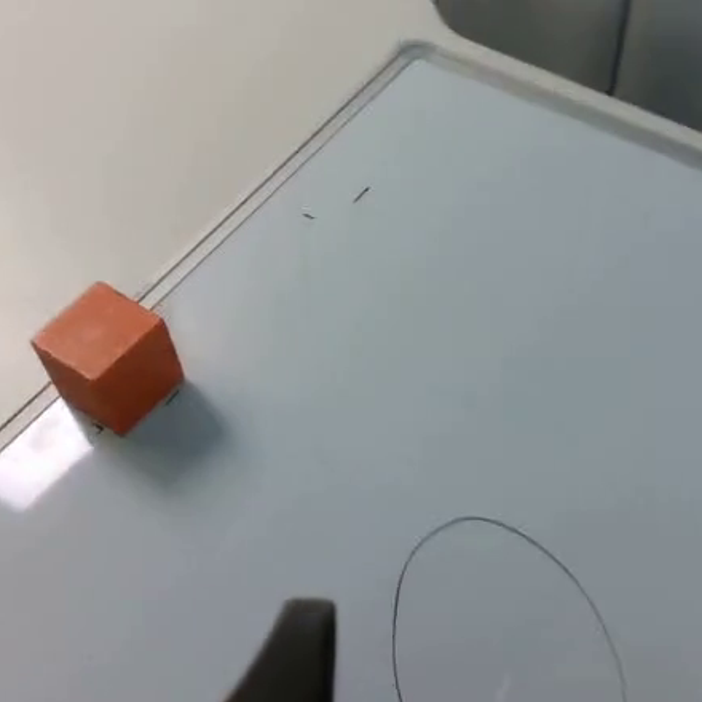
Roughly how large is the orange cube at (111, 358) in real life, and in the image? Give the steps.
True size ≈ 6.8 cm
Opposite edges: (66, 309), (155, 404)
Size in the image = √((155 − 66)² + (404 − 309)²) = 130 px
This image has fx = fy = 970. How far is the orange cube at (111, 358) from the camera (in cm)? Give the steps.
Depth = focal length × true size ÷ size in the image = 970 × 6.8 ÷ 130 = 50.7 cm
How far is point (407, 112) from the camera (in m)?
0.669
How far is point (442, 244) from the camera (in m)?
0.596
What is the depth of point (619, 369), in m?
0.538
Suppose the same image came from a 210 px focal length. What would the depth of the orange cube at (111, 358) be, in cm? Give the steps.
Depth = focal length × true size ÷ size in the image = 210 × 6.8 ÷ 130 = 11.0 cm
